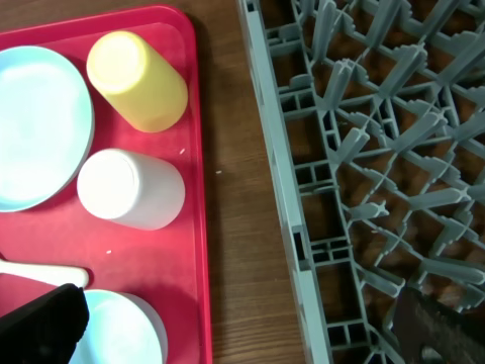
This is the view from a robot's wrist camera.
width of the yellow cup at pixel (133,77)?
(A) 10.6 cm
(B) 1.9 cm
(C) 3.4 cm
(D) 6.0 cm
(D) 6.0 cm
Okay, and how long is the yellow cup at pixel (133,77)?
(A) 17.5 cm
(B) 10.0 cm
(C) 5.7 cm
(B) 10.0 cm
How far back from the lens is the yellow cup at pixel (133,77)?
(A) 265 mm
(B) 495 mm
(A) 265 mm
